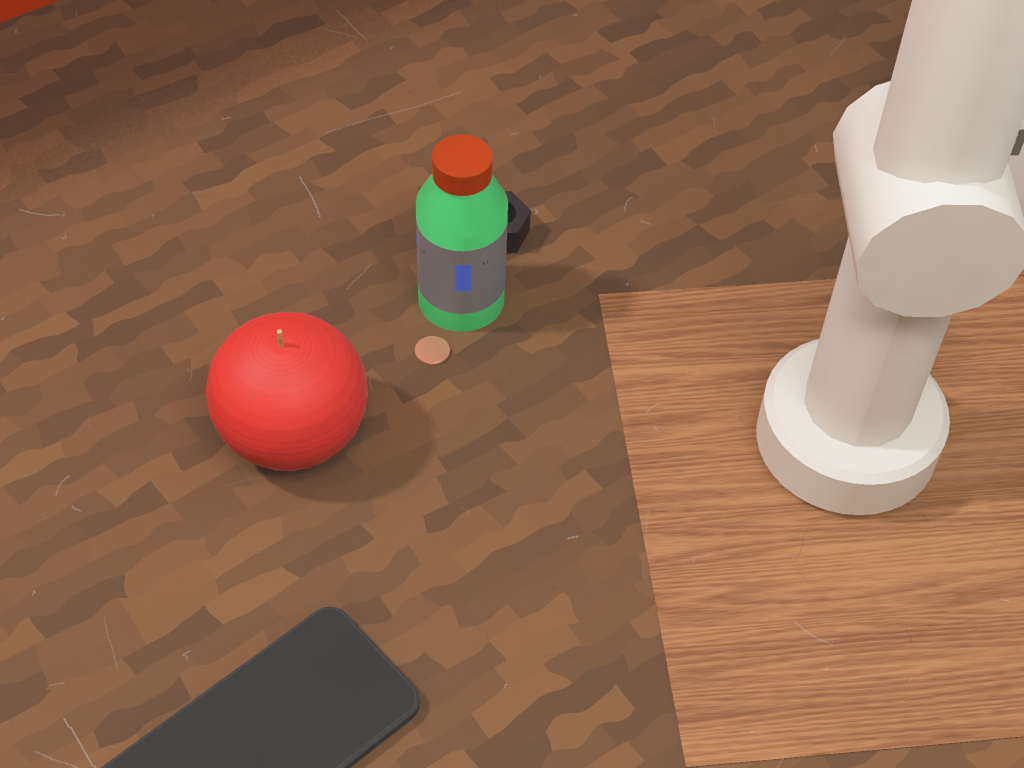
I want to know how far the bottle at (x=461, y=237) is from the camera.
~811 mm
What is the distance between the camera and the coin at (x=432, y=350)?
~859 mm
Tell me the distance from the viewpoint to the surface at (x=585, y=525).
~798 mm
Please give distance of the bottle at (x=461, y=237) from the surface at (x=585, y=525).
~157 mm
depth of the surface at (x=516, y=198)
~909 mm
I'm wondering how far the surface at (x=425, y=172) is from the coin at (x=432, y=350).
~135 mm
For this image, determine the depth of the surface at (x=425, y=172).
~943 mm
Measure the surface at (x=516, y=198) to the surface at (x=150, y=320), straight line.
~213 mm
